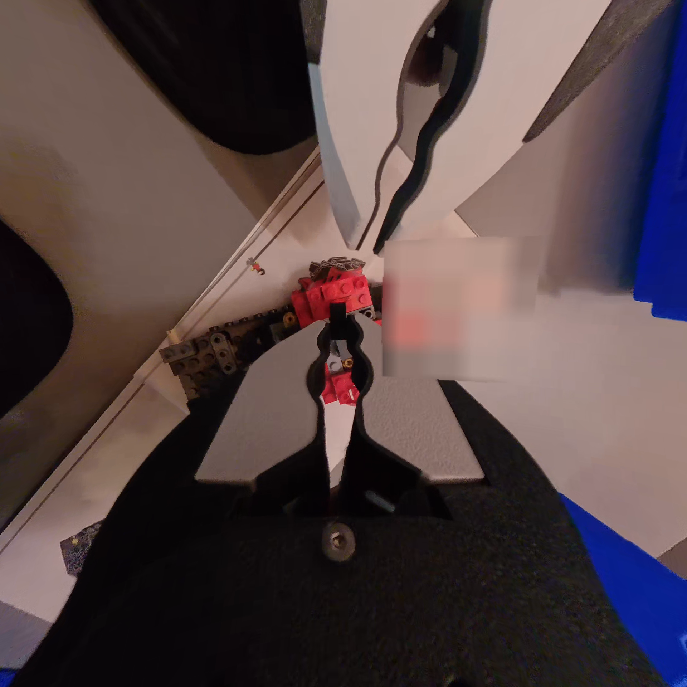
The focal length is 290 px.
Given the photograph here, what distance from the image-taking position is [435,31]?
0.296 feet

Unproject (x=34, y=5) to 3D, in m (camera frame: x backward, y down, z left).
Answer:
(-0.124, -0.146, 0.133)

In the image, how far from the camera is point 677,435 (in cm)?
22.8

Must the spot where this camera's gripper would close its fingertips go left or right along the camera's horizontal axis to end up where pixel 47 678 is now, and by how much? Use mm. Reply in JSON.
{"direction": "left", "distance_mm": 39}

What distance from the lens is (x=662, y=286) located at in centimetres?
15.3

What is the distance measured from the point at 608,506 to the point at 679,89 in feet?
0.93

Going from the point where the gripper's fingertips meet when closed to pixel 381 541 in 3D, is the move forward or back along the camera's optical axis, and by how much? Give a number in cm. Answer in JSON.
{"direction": "back", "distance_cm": 9.4}

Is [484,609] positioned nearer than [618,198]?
Yes

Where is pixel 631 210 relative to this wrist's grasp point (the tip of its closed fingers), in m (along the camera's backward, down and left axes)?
(-0.036, -0.073, -0.180)

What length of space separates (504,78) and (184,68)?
5.11 inches

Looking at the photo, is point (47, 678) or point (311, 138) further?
point (311, 138)

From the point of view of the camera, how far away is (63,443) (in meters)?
0.17

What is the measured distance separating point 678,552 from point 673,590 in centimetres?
18.6

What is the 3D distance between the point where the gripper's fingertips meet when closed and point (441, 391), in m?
0.07

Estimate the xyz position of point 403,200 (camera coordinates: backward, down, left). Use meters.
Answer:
(-0.097, -0.048, -0.020)

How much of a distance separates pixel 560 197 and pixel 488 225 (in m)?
0.05

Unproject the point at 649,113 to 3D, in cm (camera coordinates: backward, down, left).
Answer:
(-16.7, -13.3, -17.7)

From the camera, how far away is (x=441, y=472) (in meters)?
0.06

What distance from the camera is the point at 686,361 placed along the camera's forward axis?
8.33 inches

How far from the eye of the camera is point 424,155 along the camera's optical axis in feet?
0.28

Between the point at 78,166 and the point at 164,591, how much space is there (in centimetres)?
18.7

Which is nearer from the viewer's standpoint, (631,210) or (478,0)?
(478,0)

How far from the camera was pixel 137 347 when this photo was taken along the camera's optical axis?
0.16m

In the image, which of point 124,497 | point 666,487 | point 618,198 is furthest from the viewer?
point 666,487

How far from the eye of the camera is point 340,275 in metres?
0.15

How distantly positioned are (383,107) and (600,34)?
0.169ft

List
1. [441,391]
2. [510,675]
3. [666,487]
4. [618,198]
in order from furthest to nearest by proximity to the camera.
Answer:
1. [666,487]
2. [618,198]
3. [441,391]
4. [510,675]
